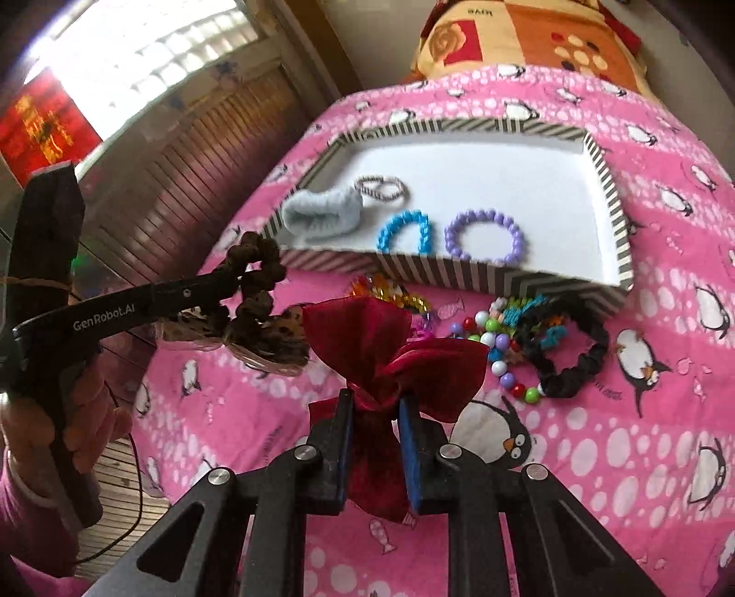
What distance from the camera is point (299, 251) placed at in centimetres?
23.4

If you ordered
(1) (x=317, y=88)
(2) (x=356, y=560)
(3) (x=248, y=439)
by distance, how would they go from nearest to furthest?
(2) (x=356, y=560)
(3) (x=248, y=439)
(1) (x=317, y=88)

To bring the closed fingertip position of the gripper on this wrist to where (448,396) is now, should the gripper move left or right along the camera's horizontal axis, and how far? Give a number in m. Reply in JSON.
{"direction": "right", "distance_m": 0.033}

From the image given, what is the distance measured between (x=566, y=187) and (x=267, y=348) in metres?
0.296

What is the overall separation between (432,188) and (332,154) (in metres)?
0.167

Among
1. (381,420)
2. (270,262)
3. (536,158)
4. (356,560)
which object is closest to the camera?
(381,420)

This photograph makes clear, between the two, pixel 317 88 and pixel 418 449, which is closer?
pixel 418 449

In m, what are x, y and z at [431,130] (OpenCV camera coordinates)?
(0.077, -0.244, 0.286)

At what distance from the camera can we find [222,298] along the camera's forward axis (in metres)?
0.165

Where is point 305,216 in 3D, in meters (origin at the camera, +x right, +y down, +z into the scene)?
(-0.065, -0.111, 0.267)

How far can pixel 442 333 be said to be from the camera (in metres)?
0.188

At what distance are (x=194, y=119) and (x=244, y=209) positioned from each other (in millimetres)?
265

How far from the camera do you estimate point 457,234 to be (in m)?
0.220

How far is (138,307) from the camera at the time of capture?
0.345ft

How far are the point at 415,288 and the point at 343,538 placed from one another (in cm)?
18.6

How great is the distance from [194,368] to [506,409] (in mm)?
304

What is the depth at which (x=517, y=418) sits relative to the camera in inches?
5.71

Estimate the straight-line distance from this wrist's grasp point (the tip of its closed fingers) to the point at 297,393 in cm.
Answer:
9.9

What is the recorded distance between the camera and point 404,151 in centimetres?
31.5

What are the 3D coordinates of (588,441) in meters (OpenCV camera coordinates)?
(0.128, 0.068, 0.119)

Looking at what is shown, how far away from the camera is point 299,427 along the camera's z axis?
19.4cm

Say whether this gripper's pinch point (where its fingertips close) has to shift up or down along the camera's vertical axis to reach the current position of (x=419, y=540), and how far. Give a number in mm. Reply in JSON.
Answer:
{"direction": "down", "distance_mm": 89}

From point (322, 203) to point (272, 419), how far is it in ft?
0.637

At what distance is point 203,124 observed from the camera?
387mm

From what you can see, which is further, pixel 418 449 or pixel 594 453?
pixel 594 453

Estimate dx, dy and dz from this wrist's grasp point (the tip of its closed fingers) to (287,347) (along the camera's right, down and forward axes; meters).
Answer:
(-0.052, -0.023, 0.042)

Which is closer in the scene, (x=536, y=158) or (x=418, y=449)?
(x=418, y=449)
